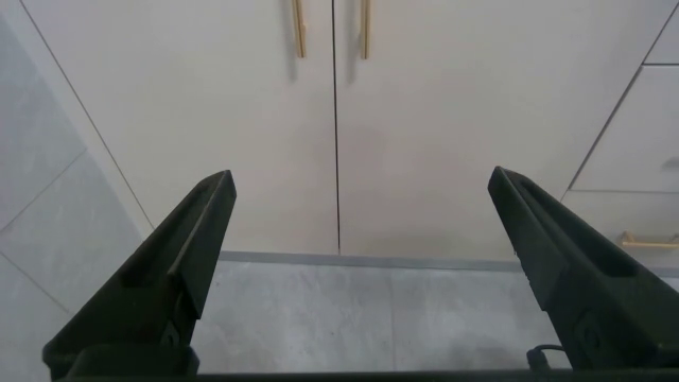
camera range to the spot at pixel <281, 294> (meters) = 0.78
farther from viewpoint the spot at pixel <244, 354> vs the spot at pixel <493, 35> = spot at pixel <244, 354>
the spot at pixel <498, 82> z distance from camera (meters) = 0.46
depth of the spot at pixel <337, 145> (meters) = 0.55
which farther the spot at pixel <219, 119> or the spot at pixel <267, 332> = spot at pixel <267, 332>
spatial distance the spot at pixel <244, 354> to the spot at pixel <337, 145> (meters) = 0.46
d(the spot at pixel <281, 294>, the spot at pixel <267, 332>) (meters) = 0.09
